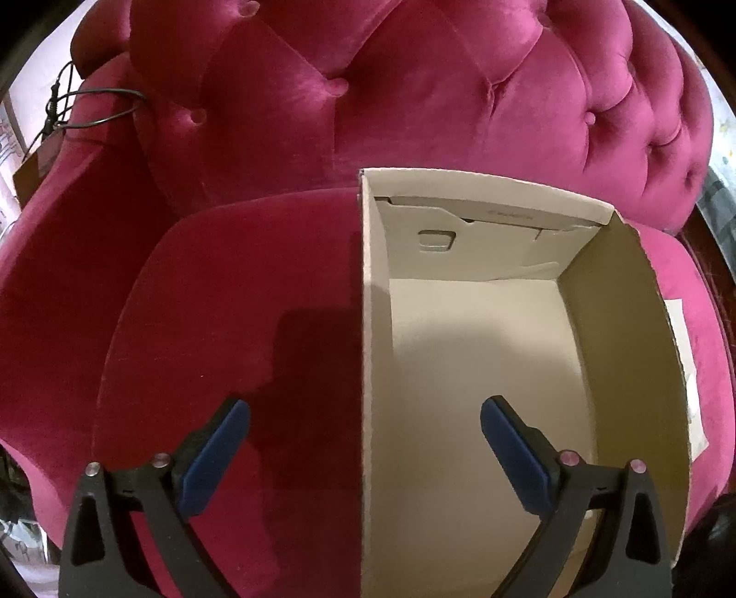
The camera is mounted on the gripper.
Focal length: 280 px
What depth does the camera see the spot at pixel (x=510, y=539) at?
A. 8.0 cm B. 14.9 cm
B.
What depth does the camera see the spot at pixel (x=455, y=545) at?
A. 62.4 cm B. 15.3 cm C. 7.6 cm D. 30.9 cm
B.
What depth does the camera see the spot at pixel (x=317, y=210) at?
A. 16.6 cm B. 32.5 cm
B.
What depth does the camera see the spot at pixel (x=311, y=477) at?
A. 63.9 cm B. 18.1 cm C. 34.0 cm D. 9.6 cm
B.
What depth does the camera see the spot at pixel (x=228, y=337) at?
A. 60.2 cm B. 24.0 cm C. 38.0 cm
B.
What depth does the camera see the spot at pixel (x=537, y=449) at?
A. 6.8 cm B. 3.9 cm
A.
